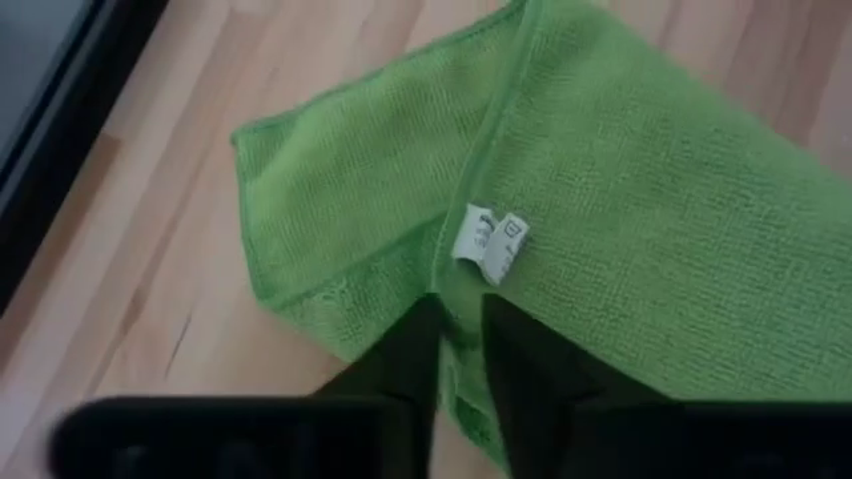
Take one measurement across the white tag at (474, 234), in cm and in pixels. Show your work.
Real size ≈ 1.7 cm
Endpoints: (466, 258), (484, 207)
Apparent size = √((484 − 466)² + (258 − 207)²) = 54 px
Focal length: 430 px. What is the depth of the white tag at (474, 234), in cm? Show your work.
Depth = focal length × real size / apparent size = 430 × 1.7 / 54 = 13.5 cm
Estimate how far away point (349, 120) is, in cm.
16.1
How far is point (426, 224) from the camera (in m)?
0.147
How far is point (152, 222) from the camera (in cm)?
18.2
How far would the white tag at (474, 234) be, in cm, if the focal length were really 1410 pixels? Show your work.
Depth = focal length × real size / apparent size = 1410 × 1.7 / 54 = 44.4 cm
